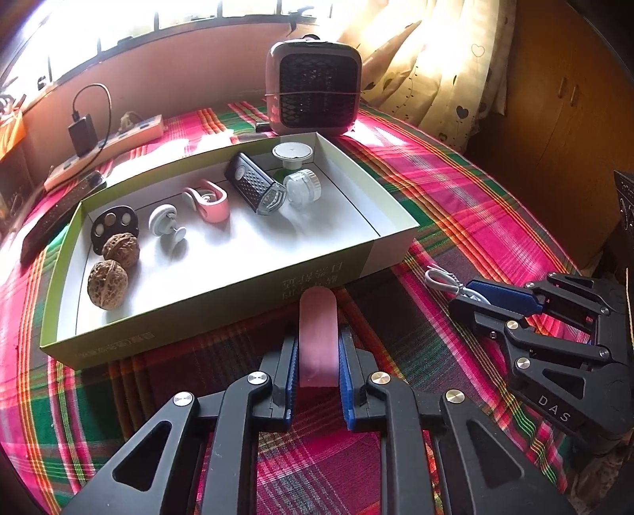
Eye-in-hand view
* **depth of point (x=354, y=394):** 7.3 cm
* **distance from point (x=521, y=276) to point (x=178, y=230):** 29.3 cm
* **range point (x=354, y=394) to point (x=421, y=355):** 7.1 cm
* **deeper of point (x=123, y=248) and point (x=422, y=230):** point (x=422, y=230)
